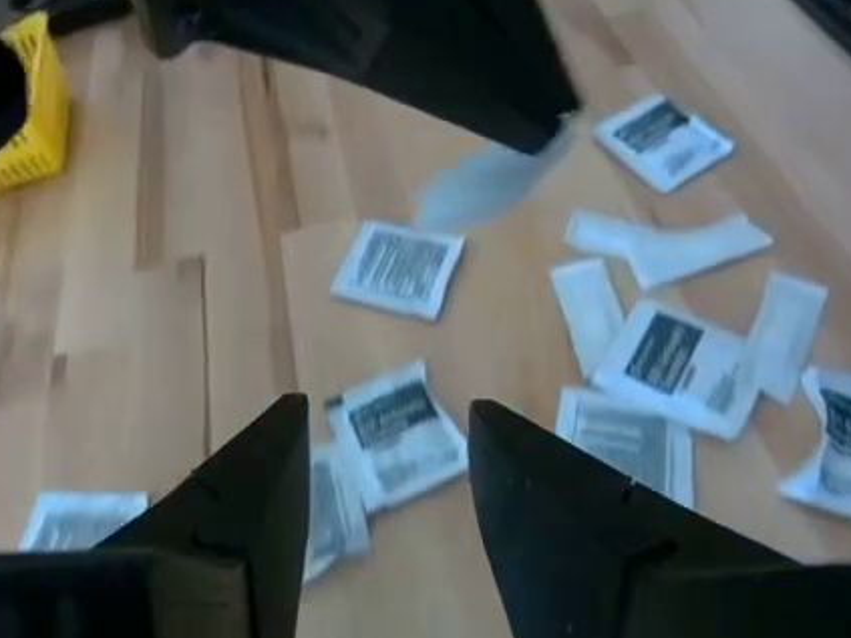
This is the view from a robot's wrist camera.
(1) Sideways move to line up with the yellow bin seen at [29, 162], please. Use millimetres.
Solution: Just about 209 millimetres to the left.
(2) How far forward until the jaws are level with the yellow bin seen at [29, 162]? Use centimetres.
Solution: 32.8 centimetres from the fingertips.
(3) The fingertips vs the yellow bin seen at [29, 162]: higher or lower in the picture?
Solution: In the picture, the fingertips appear lower than the yellow bin seen at [29, 162].
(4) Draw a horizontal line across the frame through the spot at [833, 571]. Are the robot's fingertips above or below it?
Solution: In the frame, the robot's fingertips are above the spot at [833, 571].
